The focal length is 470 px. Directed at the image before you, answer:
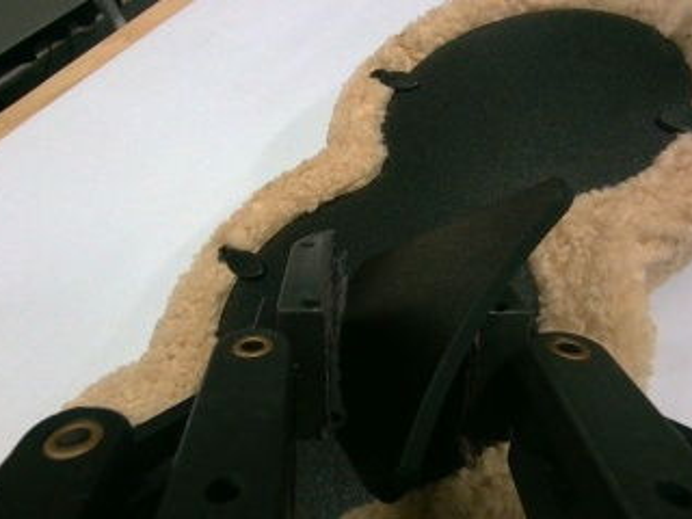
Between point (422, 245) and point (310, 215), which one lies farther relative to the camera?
point (310, 215)

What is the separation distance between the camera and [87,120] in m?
0.303

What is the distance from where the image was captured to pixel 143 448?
0.064 metres

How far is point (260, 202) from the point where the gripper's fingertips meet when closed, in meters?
0.054

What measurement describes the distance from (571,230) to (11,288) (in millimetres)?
244

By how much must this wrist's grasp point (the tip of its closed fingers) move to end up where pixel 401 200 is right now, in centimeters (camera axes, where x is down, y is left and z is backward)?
(-1.8, -0.7, -1.6)

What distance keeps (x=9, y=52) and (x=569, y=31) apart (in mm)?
1817

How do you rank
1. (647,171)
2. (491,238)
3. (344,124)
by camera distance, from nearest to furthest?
1. (491,238)
2. (647,171)
3. (344,124)

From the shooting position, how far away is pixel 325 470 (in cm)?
9.4

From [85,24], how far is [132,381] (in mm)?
2041

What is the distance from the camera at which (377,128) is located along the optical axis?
15.5cm

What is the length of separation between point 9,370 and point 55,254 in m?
0.062

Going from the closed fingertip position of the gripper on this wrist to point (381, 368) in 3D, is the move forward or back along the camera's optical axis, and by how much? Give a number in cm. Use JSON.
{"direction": "back", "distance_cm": 3.1}

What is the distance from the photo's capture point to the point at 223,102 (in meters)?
0.281

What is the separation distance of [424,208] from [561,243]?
36 millimetres

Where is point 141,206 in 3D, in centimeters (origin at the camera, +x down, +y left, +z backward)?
(-2.7, 10.5, -23.9)

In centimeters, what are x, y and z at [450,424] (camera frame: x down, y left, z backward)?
(2.9, -1.8, -8.3)

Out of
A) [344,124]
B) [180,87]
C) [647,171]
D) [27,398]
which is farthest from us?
[180,87]

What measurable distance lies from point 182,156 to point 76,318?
4.05 inches

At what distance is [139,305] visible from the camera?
201mm

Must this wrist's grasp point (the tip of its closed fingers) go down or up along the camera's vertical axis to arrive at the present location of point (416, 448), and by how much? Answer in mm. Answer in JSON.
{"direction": "down", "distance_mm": 26}

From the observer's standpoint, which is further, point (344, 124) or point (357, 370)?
point (344, 124)

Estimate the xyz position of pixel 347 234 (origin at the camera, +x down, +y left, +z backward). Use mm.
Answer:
(-7, 0, -127)

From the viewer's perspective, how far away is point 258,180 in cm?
23.4

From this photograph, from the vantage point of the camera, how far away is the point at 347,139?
0.505 feet

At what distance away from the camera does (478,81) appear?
0.153m

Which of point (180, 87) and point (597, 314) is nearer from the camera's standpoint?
point (597, 314)
